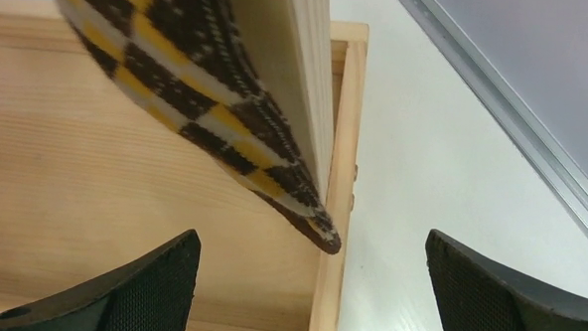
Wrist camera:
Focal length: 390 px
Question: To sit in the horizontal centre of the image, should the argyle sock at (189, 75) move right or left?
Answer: right

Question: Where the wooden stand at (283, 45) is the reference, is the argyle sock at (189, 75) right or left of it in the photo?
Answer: left

